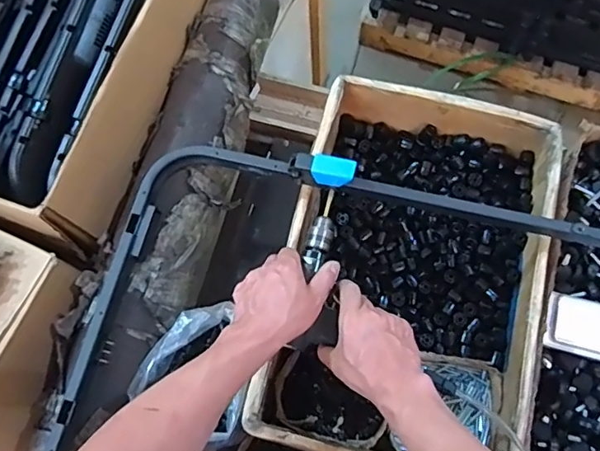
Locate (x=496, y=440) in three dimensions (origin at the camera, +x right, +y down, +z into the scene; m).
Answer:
(0.271, 0.297, 0.693)

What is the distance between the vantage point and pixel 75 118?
72.4cm

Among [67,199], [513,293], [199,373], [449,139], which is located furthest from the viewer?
[449,139]

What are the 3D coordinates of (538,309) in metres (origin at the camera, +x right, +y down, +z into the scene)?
(0.312, 0.110, 0.660)

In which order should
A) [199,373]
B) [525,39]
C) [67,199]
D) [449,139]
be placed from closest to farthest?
[199,373] < [67,199] < [449,139] < [525,39]

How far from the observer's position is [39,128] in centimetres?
70.9

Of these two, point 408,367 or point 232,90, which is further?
point 232,90

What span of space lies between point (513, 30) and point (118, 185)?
135.8 centimetres

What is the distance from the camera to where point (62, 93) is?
2.356ft

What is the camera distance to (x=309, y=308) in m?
0.60

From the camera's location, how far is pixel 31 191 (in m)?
0.71

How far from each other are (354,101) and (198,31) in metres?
0.26

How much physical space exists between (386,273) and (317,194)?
0.597 feet

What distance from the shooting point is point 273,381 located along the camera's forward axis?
738 mm

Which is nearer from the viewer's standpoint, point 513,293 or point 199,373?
point 199,373

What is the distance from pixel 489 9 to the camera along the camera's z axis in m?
1.63

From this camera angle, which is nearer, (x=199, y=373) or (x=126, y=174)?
(x=199, y=373)

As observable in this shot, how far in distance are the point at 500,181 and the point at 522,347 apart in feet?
0.90

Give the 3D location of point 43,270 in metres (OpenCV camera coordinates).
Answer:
(-0.308, 0.054, 0.655)

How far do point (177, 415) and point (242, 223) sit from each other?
0.55 meters

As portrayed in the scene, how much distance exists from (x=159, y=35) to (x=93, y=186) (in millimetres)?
231

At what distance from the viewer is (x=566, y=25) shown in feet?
5.33

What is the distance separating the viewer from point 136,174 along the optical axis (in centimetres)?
78.5
